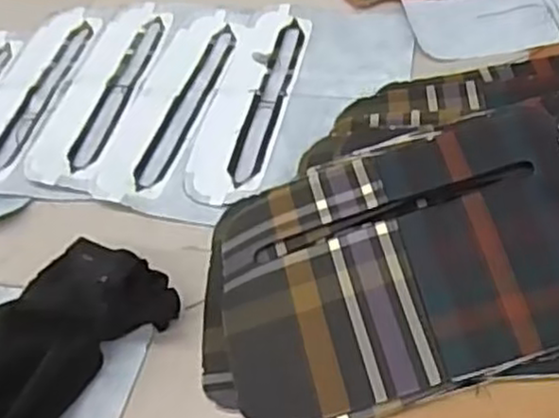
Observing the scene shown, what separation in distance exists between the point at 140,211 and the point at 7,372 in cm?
12.8

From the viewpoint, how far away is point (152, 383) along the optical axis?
36.8 centimetres

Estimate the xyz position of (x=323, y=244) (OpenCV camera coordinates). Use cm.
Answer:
(2.3, 1.8, 38.0)

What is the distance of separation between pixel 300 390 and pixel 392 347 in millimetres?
47

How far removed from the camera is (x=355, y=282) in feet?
1.19

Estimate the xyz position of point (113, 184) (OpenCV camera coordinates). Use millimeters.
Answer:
(-100, -15, 452)

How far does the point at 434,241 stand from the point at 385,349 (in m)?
0.06

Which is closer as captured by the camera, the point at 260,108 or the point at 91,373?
the point at 91,373

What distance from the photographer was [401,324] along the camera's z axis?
346mm

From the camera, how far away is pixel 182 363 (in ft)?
1.22

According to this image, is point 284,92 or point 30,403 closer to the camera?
point 30,403

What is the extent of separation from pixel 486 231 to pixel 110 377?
7.83 inches

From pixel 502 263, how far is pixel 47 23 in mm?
407

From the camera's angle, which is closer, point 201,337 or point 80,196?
point 201,337

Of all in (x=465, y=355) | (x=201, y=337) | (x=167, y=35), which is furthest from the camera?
(x=167, y=35)

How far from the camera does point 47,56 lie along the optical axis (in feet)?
1.81

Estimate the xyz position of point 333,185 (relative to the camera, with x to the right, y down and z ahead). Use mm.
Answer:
(29, -13, 394)

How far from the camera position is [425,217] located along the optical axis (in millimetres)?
366

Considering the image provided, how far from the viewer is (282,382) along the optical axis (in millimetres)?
350

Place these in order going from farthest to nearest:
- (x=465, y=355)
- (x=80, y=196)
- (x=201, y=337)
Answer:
(x=80, y=196) > (x=201, y=337) > (x=465, y=355)

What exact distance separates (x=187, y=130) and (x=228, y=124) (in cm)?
2.7

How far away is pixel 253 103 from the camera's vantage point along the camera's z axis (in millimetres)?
482

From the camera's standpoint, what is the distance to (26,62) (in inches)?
21.63
